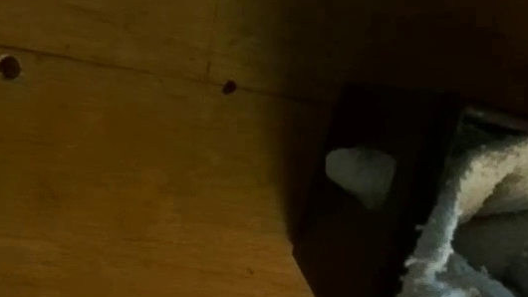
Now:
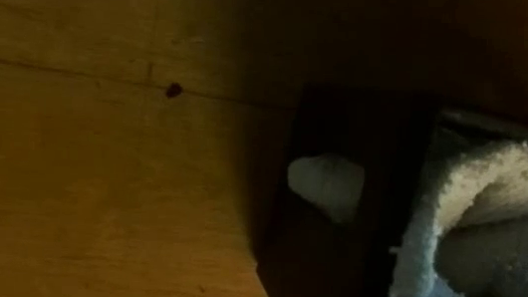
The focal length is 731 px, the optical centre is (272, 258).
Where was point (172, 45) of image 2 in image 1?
[228, 46]
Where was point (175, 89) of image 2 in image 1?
[231, 86]
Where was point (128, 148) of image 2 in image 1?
[185, 140]
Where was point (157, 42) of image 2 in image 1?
[215, 43]
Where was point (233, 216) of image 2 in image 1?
[280, 204]
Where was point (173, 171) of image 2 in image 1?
[226, 162]
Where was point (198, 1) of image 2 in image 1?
[253, 6]
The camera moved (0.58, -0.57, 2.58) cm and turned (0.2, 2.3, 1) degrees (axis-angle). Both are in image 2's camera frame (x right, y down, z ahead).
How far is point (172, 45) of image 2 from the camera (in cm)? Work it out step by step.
Match in image 1: (228, 46)
Lens distortion: small
Without the rotation = (228, 46) rotated by (-0.2, -2.3, -1) degrees = (195, 49)
Shift in x = 195 - 172 = 23 px
Pixels from centre = 195 - 272 = -77 px
Depth = (focal length · move right - pixels from centre · move ahead) / shift = (731 · 0.58 - (-77) · 2.58) / 23 = (423.98 - (-198.66)) / 23 = 622.64 / 23 = 27.1 cm
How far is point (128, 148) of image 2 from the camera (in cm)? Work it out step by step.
Match in image 1: (185, 140)
Lens distortion: small
Without the rotation = (185, 140) rotated by (-0.2, -2.3, -1) degrees = (153, 144)
Shift in x = 153 - 128 = 25 px
Pixels from centre = 153 - 272 = -119 px
Depth = (focal length · move right - pixels from centre · move ahead) / shift = (731 · 0.58 - (-119) · 2.58) / 25 = (423.98 - (-307.02)) / 25 = 731 / 25 = 29.2 cm
